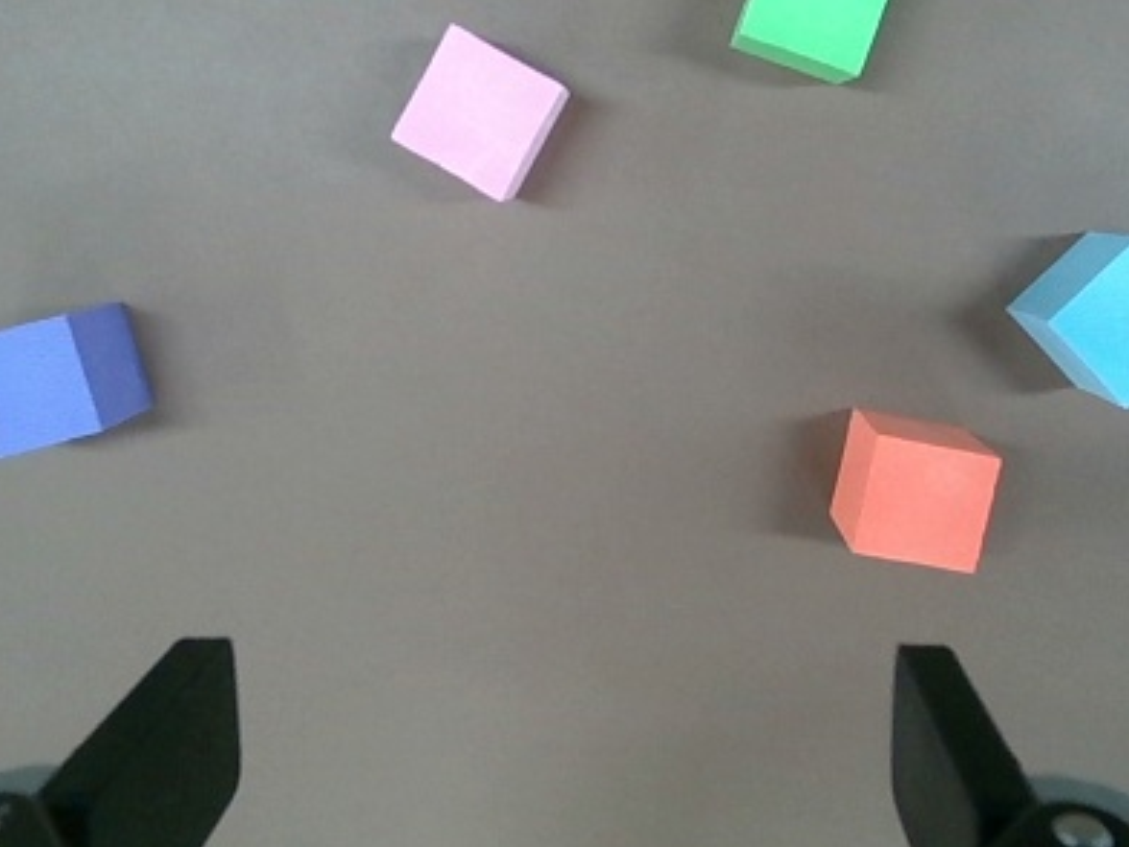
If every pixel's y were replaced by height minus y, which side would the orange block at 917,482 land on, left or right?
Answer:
Right.
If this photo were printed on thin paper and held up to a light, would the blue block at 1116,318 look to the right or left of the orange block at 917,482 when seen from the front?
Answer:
Right.
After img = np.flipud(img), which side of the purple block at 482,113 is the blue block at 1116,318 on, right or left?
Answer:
Right.
